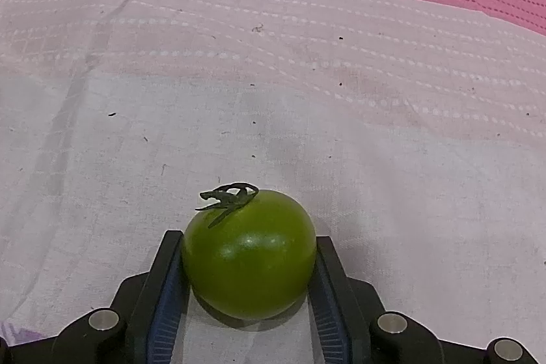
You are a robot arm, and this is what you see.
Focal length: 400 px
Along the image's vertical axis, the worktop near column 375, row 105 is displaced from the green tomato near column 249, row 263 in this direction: up.
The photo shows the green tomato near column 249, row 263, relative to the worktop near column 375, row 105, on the left.
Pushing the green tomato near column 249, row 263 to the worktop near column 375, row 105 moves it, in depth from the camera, farther
